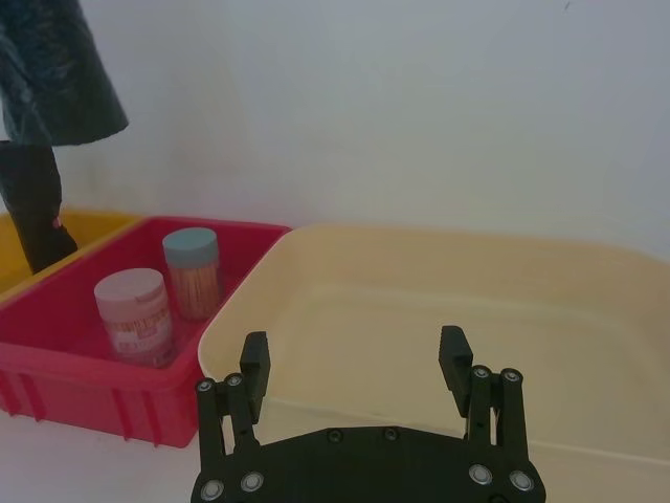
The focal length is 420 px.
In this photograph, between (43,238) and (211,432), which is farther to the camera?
(43,238)

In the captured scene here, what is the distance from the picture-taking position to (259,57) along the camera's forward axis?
399 millimetres

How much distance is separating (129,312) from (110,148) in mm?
261

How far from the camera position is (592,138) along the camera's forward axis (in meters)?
0.369

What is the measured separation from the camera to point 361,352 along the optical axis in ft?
1.224

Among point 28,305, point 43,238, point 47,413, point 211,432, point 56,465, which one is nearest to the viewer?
point 211,432

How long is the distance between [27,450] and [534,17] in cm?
50.6

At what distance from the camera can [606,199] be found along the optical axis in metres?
0.388

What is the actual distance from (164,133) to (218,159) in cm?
6.6

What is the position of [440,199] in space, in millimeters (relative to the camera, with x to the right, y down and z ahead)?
(106, -52, 420)

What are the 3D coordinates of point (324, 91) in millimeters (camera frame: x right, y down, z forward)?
(-11, -154, 400)

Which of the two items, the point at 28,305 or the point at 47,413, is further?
the point at 28,305

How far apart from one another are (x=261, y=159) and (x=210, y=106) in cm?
7.5

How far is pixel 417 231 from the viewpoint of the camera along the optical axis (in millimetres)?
423

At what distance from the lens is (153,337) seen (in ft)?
1.053

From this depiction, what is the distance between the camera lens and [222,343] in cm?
29.2

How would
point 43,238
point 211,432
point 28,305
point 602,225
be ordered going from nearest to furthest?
point 211,432, point 28,305, point 602,225, point 43,238

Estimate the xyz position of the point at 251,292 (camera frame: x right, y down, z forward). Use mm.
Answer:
(-69, 35, 342)

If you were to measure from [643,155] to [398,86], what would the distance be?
0.229 m

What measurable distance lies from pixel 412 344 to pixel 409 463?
11.29 inches

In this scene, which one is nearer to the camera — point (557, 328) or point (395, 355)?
point (395, 355)

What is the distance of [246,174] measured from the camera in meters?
0.452

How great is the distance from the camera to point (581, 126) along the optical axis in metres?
0.367
